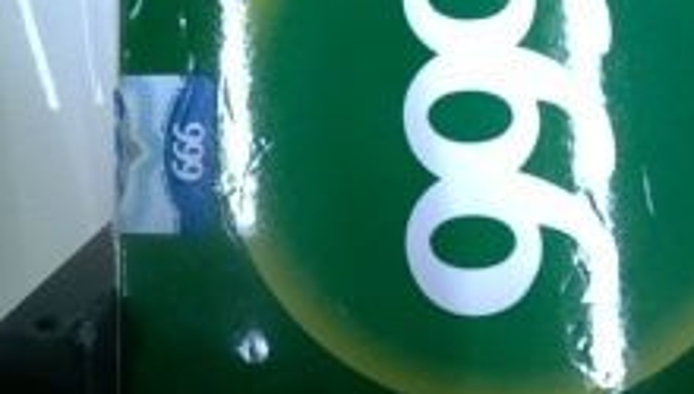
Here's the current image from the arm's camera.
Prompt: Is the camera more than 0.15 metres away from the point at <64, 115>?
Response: yes

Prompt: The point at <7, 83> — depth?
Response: about 0.239 metres

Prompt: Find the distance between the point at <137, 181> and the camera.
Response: about 0.059 metres

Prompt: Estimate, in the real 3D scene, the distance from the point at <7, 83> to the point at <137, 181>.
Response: about 0.207 metres

